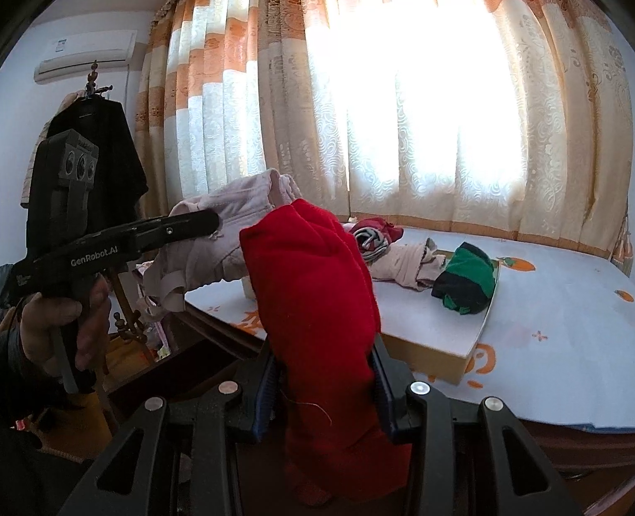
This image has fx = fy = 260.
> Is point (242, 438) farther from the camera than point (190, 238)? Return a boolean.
false
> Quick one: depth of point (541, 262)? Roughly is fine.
Point (541, 262) has a depth from the camera of 36 cm.
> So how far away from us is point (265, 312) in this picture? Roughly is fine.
Judging by eye, point (265, 312) is 10 cm from the camera.
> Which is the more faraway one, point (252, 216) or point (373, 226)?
Between point (373, 226) and point (252, 216), the one that lies farther from the camera is point (373, 226).
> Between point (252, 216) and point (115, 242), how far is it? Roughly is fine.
The vector from point (115, 242) to point (252, 216) has a length of 9 cm.
